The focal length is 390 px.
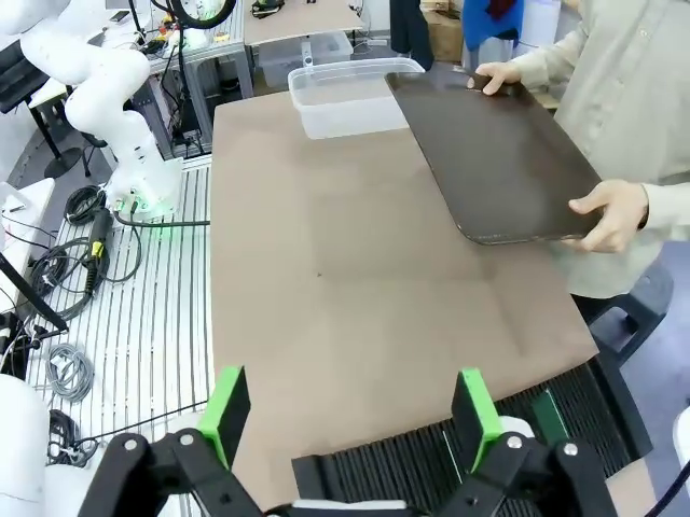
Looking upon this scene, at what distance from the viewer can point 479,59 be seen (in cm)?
205.4

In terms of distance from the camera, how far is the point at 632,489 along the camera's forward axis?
0.378 metres

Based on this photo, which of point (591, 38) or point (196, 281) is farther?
point (196, 281)

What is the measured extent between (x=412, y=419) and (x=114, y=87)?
2.797 ft

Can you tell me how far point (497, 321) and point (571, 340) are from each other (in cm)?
13.5

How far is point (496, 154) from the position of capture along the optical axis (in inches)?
20.87

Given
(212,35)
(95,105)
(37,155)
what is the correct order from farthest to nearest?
1. (37,155)
2. (212,35)
3. (95,105)

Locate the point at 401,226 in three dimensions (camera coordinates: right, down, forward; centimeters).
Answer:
(10.2, -8.0, 68.6)

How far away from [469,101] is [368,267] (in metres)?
0.346

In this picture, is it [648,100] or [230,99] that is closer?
[648,100]

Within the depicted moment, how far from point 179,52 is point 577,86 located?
5.527ft

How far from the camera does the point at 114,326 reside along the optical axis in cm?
73.4

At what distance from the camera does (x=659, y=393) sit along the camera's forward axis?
1.267 m

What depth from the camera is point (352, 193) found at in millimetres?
739

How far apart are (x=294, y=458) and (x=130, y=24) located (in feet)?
8.857

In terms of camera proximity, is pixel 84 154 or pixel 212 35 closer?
pixel 212 35

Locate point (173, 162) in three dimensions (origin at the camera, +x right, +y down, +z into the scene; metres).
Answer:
(-0.502, -0.319, 1.020)

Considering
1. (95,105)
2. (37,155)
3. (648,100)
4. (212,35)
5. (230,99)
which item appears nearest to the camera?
(648,100)

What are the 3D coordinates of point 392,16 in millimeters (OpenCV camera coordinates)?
(367, -1944, 2482)

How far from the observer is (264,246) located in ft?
2.201

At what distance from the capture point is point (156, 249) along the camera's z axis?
33.42 inches

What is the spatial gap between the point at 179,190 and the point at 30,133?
310.1cm

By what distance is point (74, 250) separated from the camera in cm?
84.1
